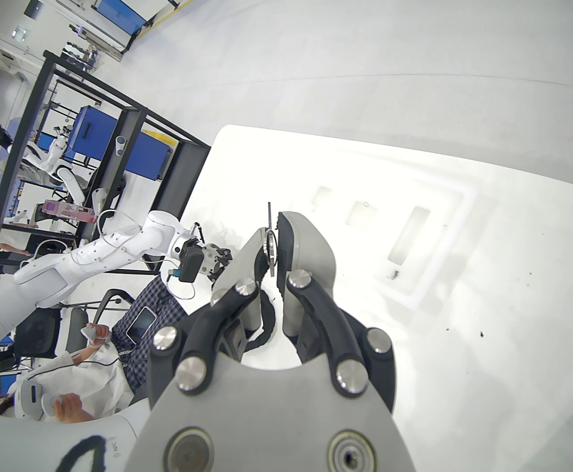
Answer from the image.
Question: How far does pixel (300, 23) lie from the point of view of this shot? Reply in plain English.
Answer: Along the camera's viewing axis, pixel (300, 23) is 149.1 centimeters out.

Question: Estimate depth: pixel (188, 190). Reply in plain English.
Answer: The estimated depth of pixel (188, 190) from the camera is 115.1 centimeters.

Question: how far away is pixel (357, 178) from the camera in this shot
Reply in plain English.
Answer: Pixel (357, 178) lies at roughly 40.4 centimeters from the camera.

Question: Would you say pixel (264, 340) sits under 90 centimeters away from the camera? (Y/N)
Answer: Y

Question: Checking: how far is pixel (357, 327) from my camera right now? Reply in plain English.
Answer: The camera sees pixel (357, 327) at a depth of 7.4 centimeters.

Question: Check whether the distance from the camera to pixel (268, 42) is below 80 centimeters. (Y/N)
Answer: N

